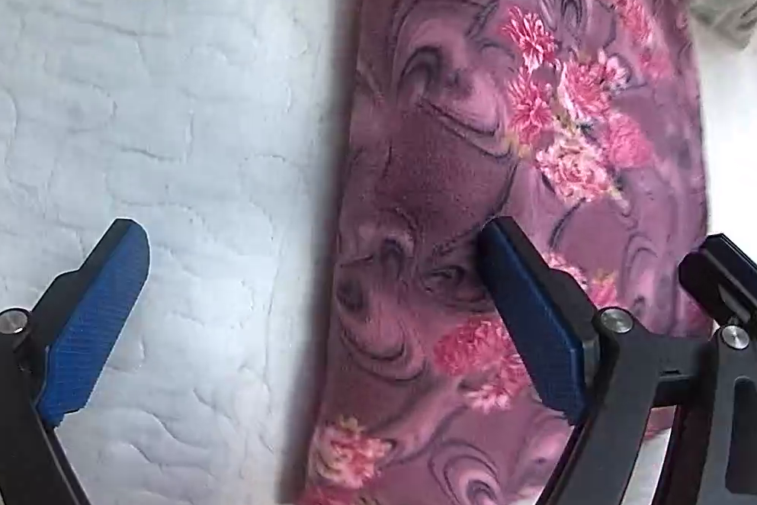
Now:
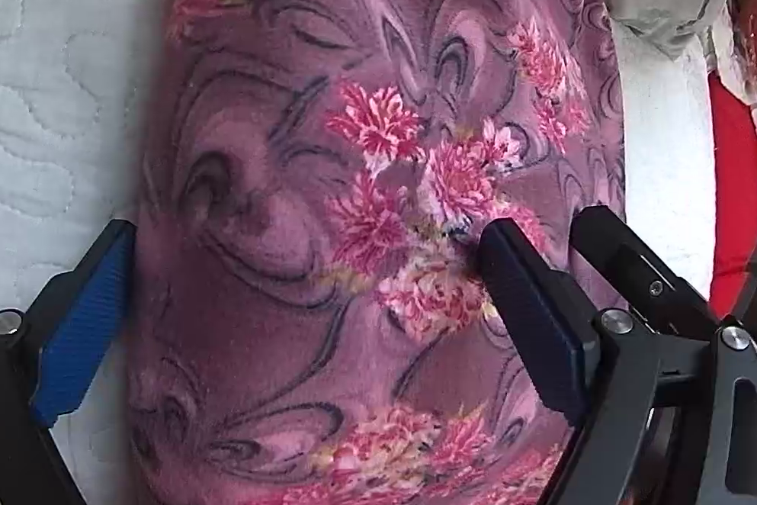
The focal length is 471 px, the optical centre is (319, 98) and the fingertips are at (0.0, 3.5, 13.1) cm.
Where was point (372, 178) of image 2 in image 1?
[529, 73]
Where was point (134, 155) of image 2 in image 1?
[337, 73]
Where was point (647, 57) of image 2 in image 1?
[719, 44]
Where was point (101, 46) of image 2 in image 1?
out of view
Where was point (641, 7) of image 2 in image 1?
out of view
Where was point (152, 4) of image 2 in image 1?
out of view
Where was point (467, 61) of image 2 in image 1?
[581, 6]
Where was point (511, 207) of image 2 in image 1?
[623, 117]
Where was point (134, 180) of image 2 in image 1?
[342, 88]
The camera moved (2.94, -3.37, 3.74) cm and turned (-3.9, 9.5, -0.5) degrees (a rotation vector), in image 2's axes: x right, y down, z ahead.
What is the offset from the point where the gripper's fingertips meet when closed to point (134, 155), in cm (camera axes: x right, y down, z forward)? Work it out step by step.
Same point in image 1: (337, 73)
Lens distortion: too large to triangulate
Depth by eye ≈ 11.6 cm
Right of the camera ≈ -4.8 cm
Down from the camera ≈ 1.5 cm
Offset = (right, down, depth) − fingertips = (-4.8, 1.5, 11.6) − (0.0, 3.5, 13.1) = (-4.8, -2.0, -1.5) cm
Is that point where the fingertips would close? no
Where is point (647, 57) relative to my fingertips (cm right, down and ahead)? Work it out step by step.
Same point in image 1: (719, 44)
Lens distortion: too large to triangulate
Depth by eye ≈ 23.8 cm
Right of the camera ≈ 20.2 cm
Down from the camera ≈ -2.5 cm
Offset = (right, down, depth) − fingertips = (20.2, -2.5, 23.8) − (0.0, 3.5, 13.1) = (20.2, -6.0, 10.7) cm
Is that point where the fingertips would close? no
